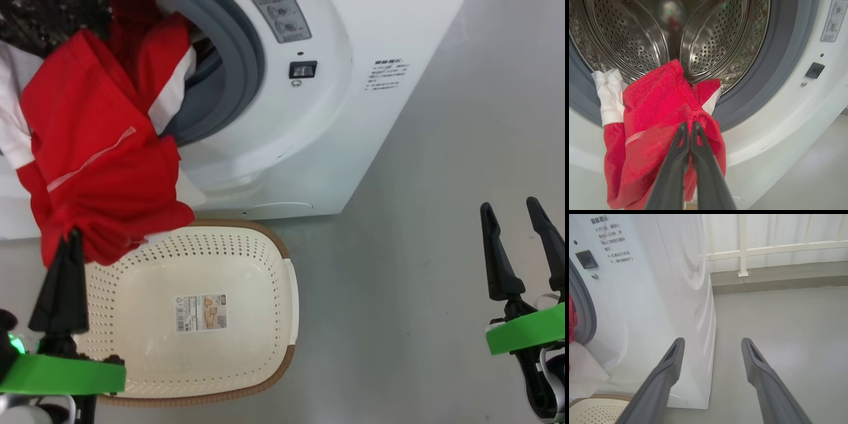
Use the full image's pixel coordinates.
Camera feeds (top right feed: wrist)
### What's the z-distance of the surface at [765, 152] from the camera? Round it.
approx. 31 centimetres

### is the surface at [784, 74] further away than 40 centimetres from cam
no

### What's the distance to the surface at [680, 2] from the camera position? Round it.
approx. 44 centimetres

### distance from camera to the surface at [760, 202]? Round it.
approx. 55 centimetres

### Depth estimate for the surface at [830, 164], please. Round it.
approx. 82 centimetres

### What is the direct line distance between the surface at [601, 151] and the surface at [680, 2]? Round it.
approx. 44 centimetres

